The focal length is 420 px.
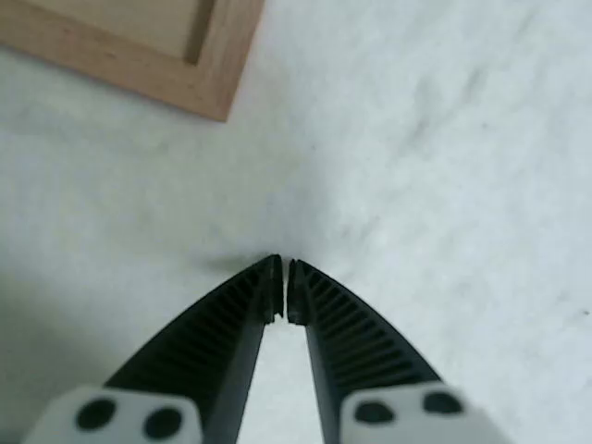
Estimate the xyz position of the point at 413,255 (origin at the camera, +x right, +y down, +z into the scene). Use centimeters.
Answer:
(3.6, 1.2, 12.3)

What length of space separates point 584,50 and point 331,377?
0.347 ft

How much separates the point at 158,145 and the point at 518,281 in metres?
0.11

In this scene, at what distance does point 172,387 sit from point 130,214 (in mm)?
52

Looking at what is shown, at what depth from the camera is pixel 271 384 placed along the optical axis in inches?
5.18

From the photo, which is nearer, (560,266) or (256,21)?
(256,21)

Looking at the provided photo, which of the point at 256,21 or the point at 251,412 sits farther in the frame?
the point at 251,412

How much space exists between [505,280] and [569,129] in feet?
0.15

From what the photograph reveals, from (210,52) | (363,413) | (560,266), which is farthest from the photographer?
(560,266)

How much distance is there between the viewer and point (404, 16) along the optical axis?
0.10 meters

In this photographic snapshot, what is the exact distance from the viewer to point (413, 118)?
0.367 ft

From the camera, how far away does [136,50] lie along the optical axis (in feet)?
0.33

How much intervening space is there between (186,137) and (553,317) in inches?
4.84

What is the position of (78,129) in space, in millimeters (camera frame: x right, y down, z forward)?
(-53, -22, 106)

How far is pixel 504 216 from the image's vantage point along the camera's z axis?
121 mm

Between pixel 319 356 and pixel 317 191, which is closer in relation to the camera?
pixel 319 356

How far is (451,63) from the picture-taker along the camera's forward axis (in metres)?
0.11

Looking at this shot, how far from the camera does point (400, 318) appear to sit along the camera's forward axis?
0.420 ft

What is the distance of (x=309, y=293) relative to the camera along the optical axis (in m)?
0.11

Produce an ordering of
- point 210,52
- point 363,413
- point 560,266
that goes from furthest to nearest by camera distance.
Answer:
point 560,266
point 210,52
point 363,413

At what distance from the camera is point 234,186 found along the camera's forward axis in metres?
0.11

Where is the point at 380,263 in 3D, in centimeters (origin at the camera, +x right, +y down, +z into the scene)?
(2.6, 1.4, 12.3)

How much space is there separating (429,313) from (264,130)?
7.4 cm
